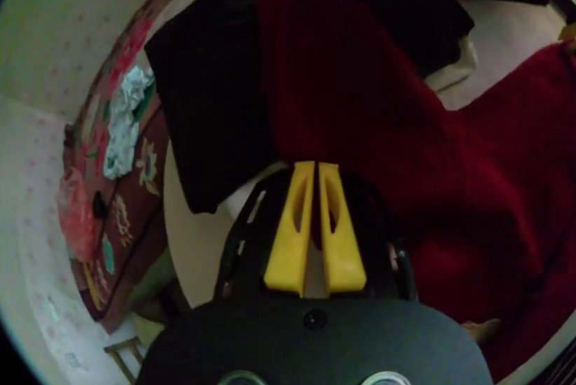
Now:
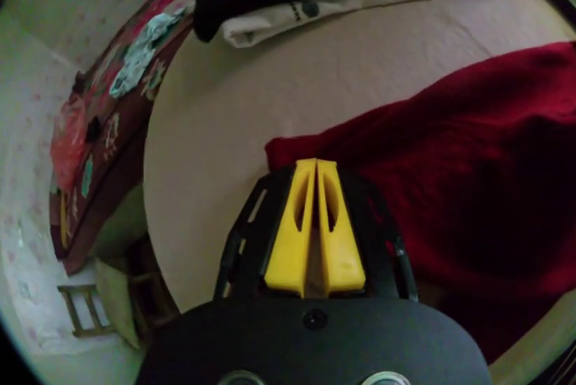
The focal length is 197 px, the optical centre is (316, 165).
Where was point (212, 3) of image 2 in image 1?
[203, 192]
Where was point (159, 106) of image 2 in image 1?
[174, 234]
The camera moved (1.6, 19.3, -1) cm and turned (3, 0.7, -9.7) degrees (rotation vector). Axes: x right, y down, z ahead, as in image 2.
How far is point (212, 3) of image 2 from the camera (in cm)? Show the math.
Match in image 1: (203, 192)
Lens distortion: too large to triangulate
Estimated depth ≈ 15.6 cm
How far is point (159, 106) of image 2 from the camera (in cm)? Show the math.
Match in image 1: (174, 234)
Lens distortion: too large to triangulate
Estimated depth ≈ 27.5 cm
